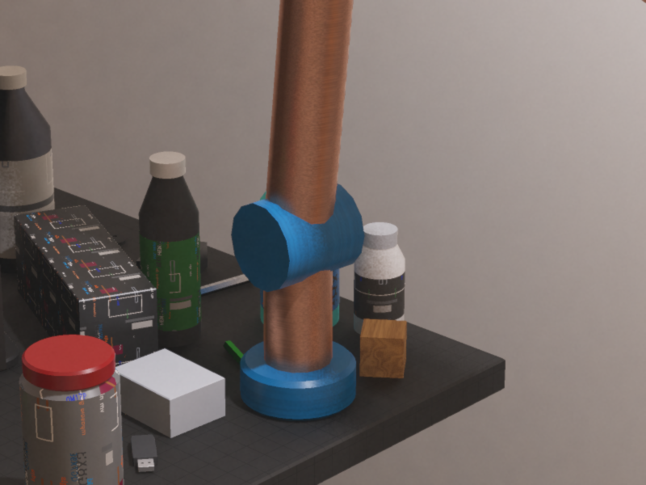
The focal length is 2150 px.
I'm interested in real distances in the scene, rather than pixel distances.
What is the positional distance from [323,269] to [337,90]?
15.2cm

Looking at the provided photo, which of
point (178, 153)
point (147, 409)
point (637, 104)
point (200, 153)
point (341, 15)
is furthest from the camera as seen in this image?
point (200, 153)

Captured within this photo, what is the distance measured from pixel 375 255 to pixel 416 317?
1.280 feet

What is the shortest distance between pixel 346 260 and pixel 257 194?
642mm

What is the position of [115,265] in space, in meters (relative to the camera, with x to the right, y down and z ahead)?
(-0.175, 0.019, 1.804)

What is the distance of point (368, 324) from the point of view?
1.788 meters

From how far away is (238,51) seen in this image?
228.0 centimetres

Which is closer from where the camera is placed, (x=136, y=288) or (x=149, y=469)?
(x=149, y=469)

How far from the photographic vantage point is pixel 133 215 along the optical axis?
8.145ft

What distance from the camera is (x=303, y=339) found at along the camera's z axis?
169.5cm

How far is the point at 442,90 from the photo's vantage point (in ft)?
6.869

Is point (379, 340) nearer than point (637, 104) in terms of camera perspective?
Yes

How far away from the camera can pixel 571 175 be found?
2010 millimetres

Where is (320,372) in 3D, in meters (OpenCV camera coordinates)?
(-0.002, 0.103, 1.707)

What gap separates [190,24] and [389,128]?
29.3 cm

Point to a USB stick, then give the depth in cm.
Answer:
[144,452], 164.0 cm

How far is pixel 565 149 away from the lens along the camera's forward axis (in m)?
2.006

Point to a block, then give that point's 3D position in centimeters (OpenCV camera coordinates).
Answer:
[383, 348], at (5.0, 8.8, 176.8)

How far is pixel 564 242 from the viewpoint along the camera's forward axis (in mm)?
2040
